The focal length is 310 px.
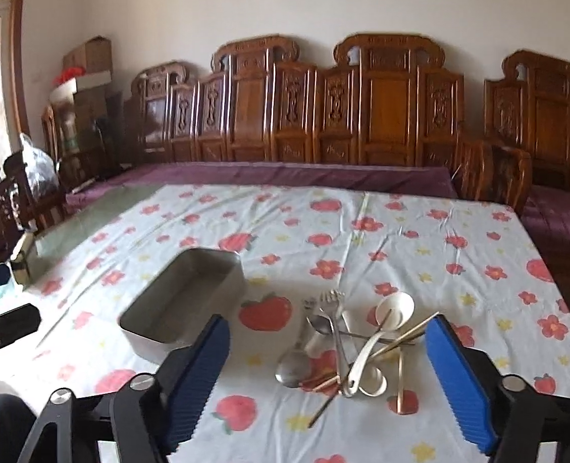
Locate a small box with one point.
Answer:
[21, 258]

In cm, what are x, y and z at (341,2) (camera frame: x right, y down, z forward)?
(22.8, -112.4, 120.2)

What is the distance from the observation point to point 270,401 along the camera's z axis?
0.315 metres

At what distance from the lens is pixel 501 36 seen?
969 millimetres

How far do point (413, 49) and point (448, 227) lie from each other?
100.4 centimetres

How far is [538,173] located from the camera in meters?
1.051

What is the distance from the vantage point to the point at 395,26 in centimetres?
116.4

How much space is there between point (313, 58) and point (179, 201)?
1013mm

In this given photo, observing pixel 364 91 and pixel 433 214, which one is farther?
pixel 364 91

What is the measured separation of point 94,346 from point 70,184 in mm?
1670

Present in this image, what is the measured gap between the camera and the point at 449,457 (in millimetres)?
215

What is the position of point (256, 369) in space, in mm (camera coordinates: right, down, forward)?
(-39, 169, 359)

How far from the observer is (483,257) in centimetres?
49.8

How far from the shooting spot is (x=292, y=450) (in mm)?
257

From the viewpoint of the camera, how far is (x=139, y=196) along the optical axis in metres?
0.991

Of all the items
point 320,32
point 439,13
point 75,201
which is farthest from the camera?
point 75,201

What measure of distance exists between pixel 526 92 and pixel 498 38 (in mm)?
294

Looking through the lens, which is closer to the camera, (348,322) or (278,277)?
(348,322)
